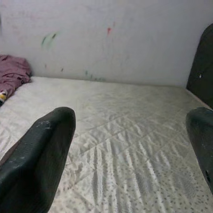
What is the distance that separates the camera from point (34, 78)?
1324 millimetres

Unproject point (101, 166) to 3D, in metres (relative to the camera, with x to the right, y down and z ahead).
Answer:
(-0.016, 0.208, 0.627)

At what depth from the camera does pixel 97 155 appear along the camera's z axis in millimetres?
673

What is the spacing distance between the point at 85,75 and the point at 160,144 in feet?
2.788

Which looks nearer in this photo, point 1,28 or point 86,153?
point 86,153

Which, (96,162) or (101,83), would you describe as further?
(101,83)

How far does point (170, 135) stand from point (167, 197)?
0.342m

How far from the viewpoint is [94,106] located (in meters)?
1.027

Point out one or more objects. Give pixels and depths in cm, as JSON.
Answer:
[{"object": "white wall", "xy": [109, 40], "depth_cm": 129.8}]

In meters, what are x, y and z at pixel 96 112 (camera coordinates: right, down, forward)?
(-0.052, 0.034, 0.956)

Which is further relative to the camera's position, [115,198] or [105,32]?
[105,32]

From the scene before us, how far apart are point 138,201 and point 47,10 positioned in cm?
124.0

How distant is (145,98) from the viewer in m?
1.192

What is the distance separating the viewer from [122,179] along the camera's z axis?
580mm

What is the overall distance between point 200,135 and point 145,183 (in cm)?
55.2

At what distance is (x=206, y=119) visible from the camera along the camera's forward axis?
0.260 ft

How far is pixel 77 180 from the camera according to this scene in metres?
0.568

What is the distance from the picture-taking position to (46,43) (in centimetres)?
129.4
